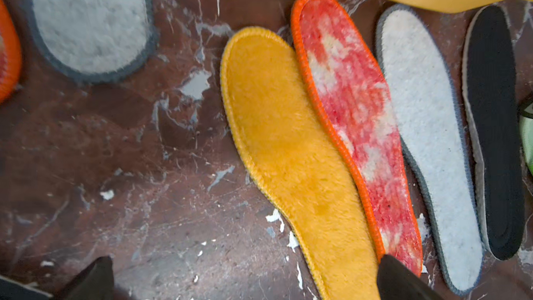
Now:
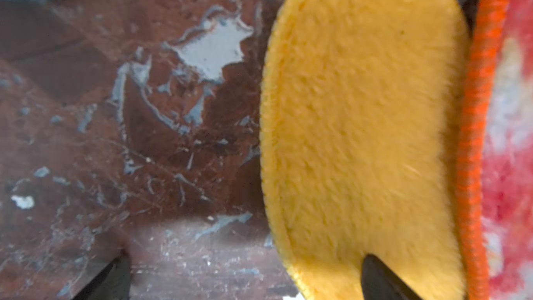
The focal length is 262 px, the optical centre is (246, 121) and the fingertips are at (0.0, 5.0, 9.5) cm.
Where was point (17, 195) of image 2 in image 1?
[103, 191]
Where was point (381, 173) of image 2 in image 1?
[286, 120]
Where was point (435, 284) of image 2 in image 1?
[334, 172]
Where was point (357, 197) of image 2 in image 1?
[280, 135]
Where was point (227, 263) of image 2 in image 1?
[229, 202]
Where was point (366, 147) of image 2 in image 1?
[275, 109]
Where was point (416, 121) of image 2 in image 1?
[290, 92]
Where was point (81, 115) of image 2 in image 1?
[137, 132]
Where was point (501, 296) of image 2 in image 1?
[362, 164]
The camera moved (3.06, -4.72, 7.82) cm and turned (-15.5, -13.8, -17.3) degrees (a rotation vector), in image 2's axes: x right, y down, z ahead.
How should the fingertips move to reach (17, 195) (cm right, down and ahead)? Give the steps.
In image 1: (103, 191)
Lens distortion: small
Without the rotation = (103, 191) rotated by (15.5, 13.8, 17.3) degrees = (175, 85)
Disparity in x = 175 - 17 = 158 px
Pixels from centre = 175 - 246 = -71 px
Depth = (focal length × move right - pixels from centre × move ahead) / disparity = (262 × 3.06 - (-71) × 7.82) / 158 = (801.72 - (-555.22)) / 158 = 1356.94 / 158 = 8.6 cm
Right of the camera = (x - centre x) × depth / focal length = (17 - 246) × 8.6 / 262 = -7.5 cm
Down from the camera = (y - centre y) × depth / focal length = (195 - 121) × 8.6 / 262 = 2.4 cm
From the fingertips = (right, down, depth) - fingertips = (-7.5, 2.4, 8.6) - (0.0, 5.0, 9.5) = (-7.5, -2.6, -0.9) cm
Between the fingers? no
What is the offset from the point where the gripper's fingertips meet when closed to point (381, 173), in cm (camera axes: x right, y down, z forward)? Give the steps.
In image 1: (286, 120)
Lens distortion: small
Without the rotation = (286, 120) rotated by (15.5, 13.8, 17.3) degrees = (366, 69)
Disparity in y = 69 - 173 = -104 px
Pixels from centre = 69 - 121 = -52 px
Depth = (focal length × move down - pixels from centre × move ahead) / disparity = (262 × (-4.72) - (-52) × 7.82) / (-104) = (-1236.64 - (-406.64)) / (-104) = -830 / (-104) = 8.0 cm
Right of the camera = (x - centre x) × depth / focal length = (381 - 246) × 8.0 / 262 = 4.1 cm
Down from the camera = (y - centre y) × depth / focal length = (173 - 121) × 8.0 / 262 = 1.6 cm
From the fingertips = (right, down, depth) - fingertips = (4.1, 1.6, 8.0) - (0.0, 5.0, 9.5) = (4.1, -3.4, -1.5) cm
Between the fingers? no
